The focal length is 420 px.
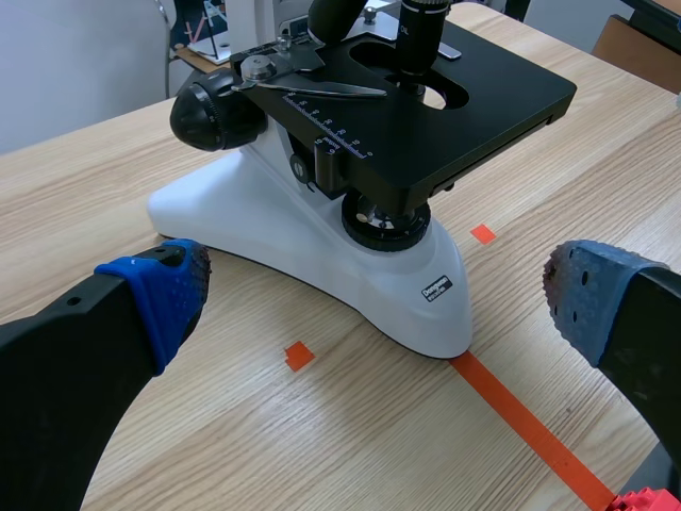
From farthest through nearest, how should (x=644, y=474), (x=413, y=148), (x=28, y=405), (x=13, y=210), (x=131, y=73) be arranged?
1. (x=131, y=73)
2. (x=13, y=210)
3. (x=644, y=474)
4. (x=413, y=148)
5. (x=28, y=405)

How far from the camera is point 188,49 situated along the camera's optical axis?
1.177m

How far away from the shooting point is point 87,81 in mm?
1200

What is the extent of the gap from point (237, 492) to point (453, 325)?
0.182 meters

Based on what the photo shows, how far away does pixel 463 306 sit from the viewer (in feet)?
0.990

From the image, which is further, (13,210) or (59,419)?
(13,210)

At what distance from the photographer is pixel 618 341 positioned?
89 millimetres

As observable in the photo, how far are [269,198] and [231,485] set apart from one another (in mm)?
210

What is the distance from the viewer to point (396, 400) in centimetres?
30.5

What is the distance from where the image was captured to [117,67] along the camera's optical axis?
1.277m

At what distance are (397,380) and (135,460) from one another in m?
0.187

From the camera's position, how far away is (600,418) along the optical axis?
30.2cm

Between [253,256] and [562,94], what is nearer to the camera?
[562,94]

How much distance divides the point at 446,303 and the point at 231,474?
18.4cm

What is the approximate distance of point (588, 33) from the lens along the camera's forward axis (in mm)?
1659

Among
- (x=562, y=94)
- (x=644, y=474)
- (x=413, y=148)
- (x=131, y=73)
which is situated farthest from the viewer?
(x=131, y=73)

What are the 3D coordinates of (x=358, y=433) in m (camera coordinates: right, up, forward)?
(0.010, -0.119, 0.290)

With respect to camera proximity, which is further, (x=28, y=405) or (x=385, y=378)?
(x=385, y=378)

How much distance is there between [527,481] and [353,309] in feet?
0.566

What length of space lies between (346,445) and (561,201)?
13.18 inches

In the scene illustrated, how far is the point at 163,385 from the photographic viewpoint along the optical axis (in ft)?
0.999

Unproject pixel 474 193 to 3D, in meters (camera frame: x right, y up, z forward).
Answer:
(0.137, 0.074, 0.443)

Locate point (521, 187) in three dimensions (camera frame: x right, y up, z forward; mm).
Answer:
(192, 81, 451)
